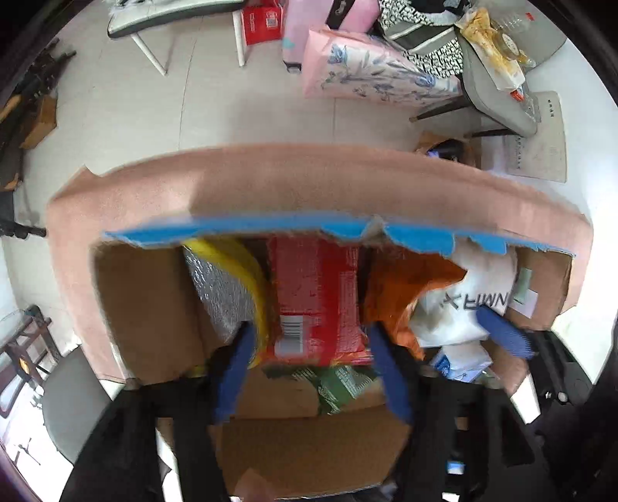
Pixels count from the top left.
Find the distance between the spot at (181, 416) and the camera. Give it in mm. approx. 53 mm
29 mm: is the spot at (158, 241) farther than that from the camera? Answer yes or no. yes
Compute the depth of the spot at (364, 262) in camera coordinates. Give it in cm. approx. 16.6 cm
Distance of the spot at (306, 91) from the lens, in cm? approx. 69.9 cm
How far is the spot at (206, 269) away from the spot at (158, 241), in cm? approx. 7.9 cm
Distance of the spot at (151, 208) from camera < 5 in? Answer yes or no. yes
